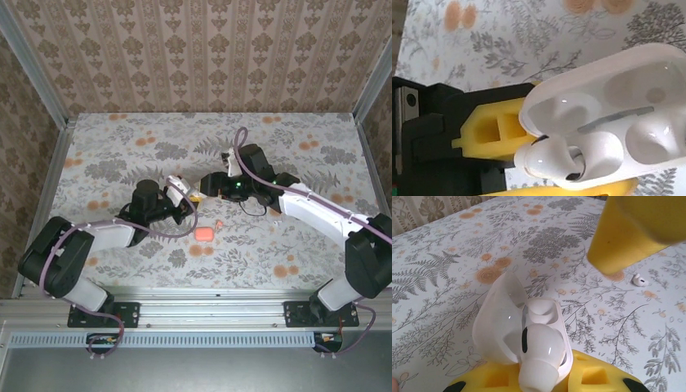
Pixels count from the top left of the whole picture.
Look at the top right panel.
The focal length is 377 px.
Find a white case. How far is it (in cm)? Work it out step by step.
Pixel: (633, 103)
Edges: (588, 63), (621, 180)
Apparent size = sqrt((621 - 588)^2 + (180 - 63)^2) = 122 px
Actual size ≈ 4.1 cm
Depth = focal length * actual size / apparent size = 377 * 4.1 / 122 = 12.7 cm
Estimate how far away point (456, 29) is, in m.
0.468
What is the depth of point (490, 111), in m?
0.148
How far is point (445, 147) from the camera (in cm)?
14.6
